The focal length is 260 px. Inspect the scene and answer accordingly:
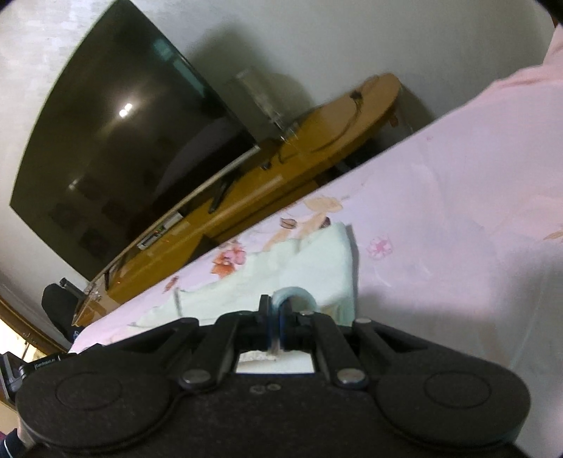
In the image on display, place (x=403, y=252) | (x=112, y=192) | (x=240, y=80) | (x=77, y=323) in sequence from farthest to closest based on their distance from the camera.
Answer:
1. (x=77, y=323)
2. (x=112, y=192)
3. (x=240, y=80)
4. (x=403, y=252)

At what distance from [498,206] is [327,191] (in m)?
0.214

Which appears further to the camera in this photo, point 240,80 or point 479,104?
point 240,80

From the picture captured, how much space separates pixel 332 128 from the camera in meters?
0.682

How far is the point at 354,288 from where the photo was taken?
0.210 meters

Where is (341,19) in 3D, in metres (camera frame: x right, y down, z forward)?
(0.228, -0.773, 0.661)

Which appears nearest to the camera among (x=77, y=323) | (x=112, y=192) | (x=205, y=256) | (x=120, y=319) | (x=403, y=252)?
(x=403, y=252)

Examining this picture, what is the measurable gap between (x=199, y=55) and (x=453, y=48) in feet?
3.271

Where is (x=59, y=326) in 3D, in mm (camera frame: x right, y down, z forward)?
(-2056, 819, 1764)

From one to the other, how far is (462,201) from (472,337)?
125 mm

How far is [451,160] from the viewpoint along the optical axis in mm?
228

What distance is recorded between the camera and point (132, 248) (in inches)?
40.21

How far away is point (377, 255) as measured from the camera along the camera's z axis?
218 mm

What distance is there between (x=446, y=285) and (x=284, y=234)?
206 millimetres

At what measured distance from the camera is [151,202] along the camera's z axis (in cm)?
87.2

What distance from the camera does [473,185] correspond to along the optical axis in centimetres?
19.1

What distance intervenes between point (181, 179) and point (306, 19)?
2.361 feet

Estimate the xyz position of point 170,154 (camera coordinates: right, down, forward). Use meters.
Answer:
(-0.337, -0.270, 0.760)

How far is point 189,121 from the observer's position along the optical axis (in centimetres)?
69.3

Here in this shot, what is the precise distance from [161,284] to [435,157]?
19.40 inches

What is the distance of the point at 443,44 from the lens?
0.652 m

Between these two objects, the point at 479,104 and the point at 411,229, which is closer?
the point at 411,229

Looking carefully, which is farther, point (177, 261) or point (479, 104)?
point (177, 261)
